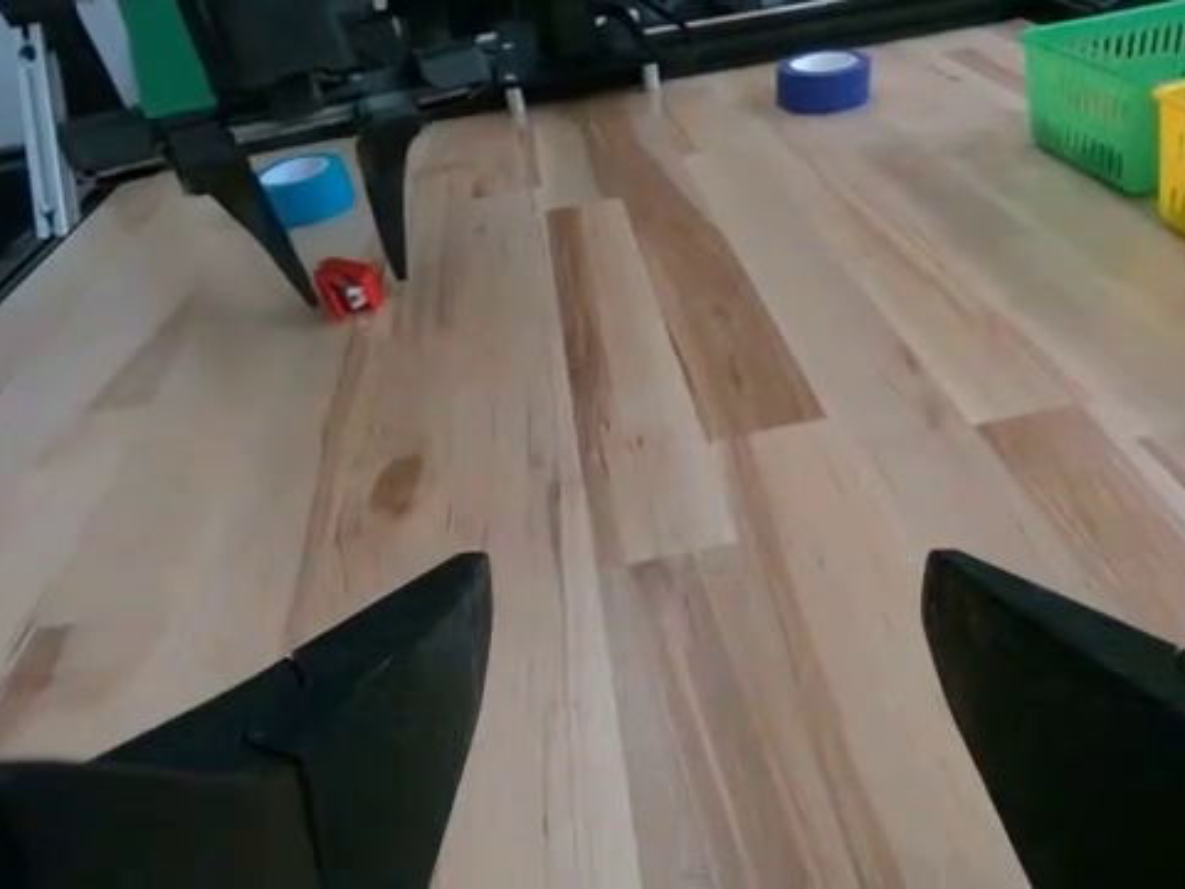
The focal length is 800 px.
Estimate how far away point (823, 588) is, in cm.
22.3
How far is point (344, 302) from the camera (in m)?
0.387
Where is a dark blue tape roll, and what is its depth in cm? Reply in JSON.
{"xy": [823, 77], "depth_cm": 51.6}
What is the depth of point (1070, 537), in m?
0.226
